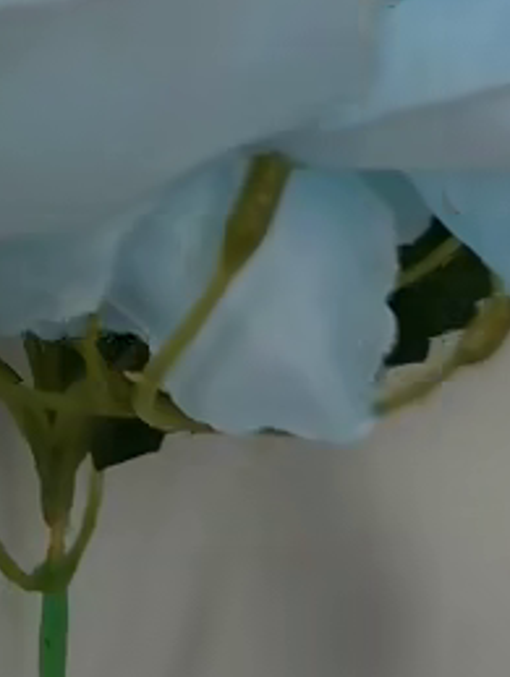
At what distance from the camera does the surface at (445, 500) appear? In m, please. Round it. Tell me briefly. -> The camera sees the surface at (445, 500) at a depth of 0.18 m.
At what distance from the camera does the surface at (150, 544) appear? In m, please. Round it. Tell me briefly. -> The camera sees the surface at (150, 544) at a depth of 0.18 m.
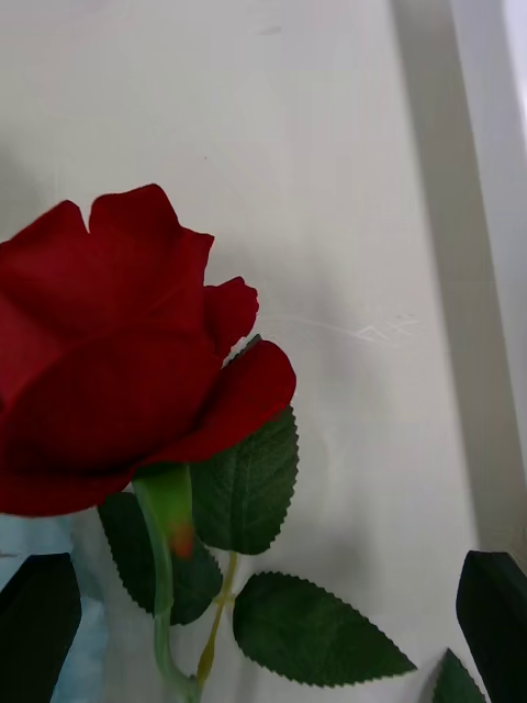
At what distance from the camera does the surface at (388, 365) appear? In m, please. Round it. Tell me briefly. -> The camera sees the surface at (388, 365) at a depth of 0.16 m.
At what distance from the camera does the surface at (392, 437) appear? In m, please. Round it. Tell me briefly. -> The camera sees the surface at (392, 437) at a depth of 0.16 m.
